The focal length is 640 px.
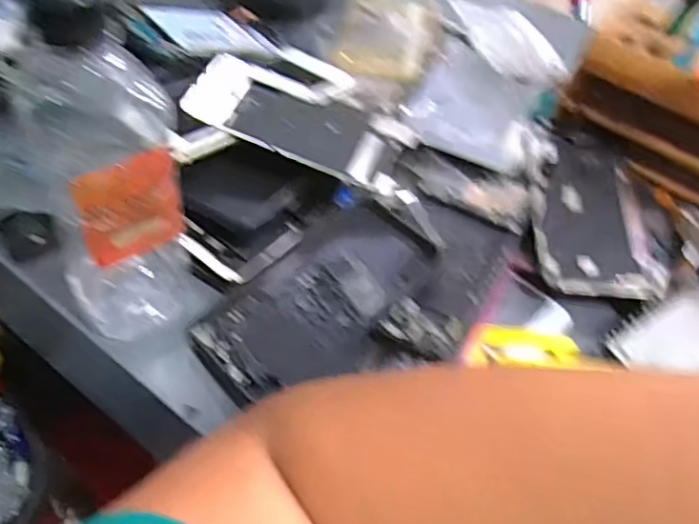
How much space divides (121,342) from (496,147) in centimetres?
28.1

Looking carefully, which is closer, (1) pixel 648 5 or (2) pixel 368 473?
(2) pixel 368 473

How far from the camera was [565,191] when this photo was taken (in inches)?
17.17

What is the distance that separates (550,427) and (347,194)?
0.756 ft

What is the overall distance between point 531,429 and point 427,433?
0.033 m

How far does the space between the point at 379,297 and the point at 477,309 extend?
58 mm

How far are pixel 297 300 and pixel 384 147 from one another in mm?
122

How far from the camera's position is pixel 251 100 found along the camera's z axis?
418 mm

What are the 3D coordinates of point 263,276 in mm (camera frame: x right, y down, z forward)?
(-51, 9, 380)

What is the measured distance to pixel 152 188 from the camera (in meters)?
0.289

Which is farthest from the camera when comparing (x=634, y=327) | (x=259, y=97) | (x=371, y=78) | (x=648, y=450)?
(x=371, y=78)

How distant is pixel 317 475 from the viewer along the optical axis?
22.1 cm

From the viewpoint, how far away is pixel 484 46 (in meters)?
0.494

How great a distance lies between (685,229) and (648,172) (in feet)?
0.149

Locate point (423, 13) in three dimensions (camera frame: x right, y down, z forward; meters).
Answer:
(0.067, -0.227, 0.587)

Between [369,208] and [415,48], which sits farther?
[415,48]

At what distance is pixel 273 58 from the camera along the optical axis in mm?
478

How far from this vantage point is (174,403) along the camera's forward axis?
0.340 meters

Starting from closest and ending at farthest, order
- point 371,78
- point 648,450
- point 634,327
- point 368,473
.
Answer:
point 648,450 < point 368,473 < point 634,327 < point 371,78

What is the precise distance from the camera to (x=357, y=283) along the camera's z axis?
37.3cm

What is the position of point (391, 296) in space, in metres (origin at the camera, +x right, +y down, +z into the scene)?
(0.024, 0.020, 0.372)

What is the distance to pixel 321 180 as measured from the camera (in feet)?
1.335

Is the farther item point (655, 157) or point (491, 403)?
point (655, 157)
